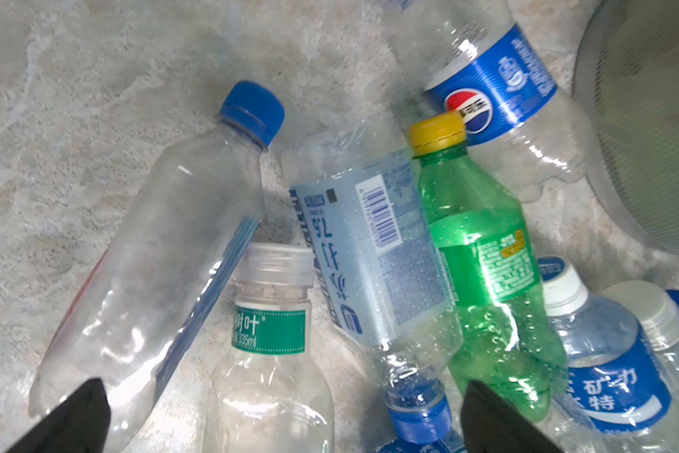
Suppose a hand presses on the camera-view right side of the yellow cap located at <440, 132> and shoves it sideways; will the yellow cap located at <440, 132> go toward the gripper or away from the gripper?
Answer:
Toward the gripper
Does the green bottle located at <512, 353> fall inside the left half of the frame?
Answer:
No
